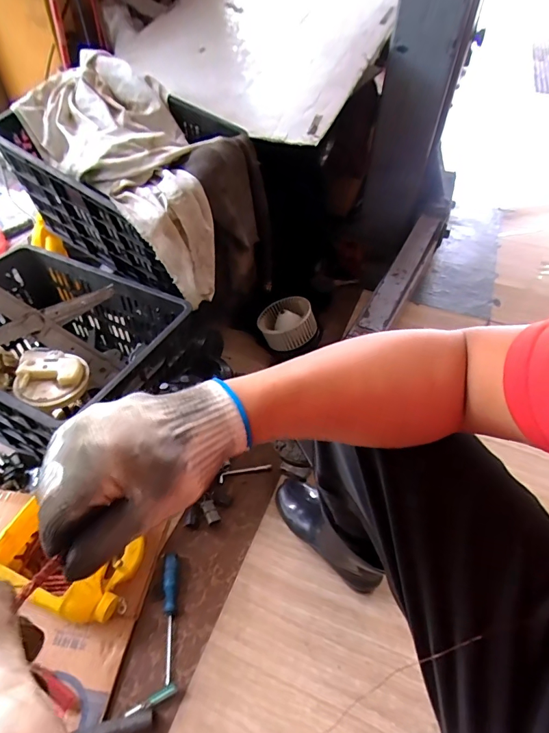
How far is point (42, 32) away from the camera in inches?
49.58

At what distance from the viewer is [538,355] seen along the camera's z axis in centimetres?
27.4

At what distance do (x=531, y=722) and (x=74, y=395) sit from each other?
2.396ft

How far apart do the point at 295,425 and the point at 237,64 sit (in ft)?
3.951

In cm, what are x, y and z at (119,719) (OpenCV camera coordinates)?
(-22.3, 50.8, 58.5)

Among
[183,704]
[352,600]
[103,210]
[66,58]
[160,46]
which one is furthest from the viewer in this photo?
[66,58]

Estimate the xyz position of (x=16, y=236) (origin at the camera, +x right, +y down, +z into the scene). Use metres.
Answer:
(-0.809, -0.406, 1.274)

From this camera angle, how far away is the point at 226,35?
117.6 centimetres

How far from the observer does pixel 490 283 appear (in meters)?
1.522

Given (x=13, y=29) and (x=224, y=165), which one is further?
(x=13, y=29)

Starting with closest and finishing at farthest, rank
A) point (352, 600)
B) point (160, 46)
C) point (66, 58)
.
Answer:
point (352, 600)
point (160, 46)
point (66, 58)

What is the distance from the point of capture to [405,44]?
1.042 m

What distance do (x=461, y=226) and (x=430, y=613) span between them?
1937 mm

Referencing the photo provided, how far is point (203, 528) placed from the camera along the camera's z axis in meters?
0.793

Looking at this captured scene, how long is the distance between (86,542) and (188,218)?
69.4cm

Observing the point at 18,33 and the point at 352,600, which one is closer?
the point at 352,600

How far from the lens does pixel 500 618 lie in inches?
13.50

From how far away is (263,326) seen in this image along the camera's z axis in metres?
1.044

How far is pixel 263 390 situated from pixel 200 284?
0.662 meters

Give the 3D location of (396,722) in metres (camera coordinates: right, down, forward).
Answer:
(0.184, 0.540, 0.612)

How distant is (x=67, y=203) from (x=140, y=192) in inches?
8.80

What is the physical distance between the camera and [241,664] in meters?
0.653

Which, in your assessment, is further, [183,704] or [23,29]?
[23,29]
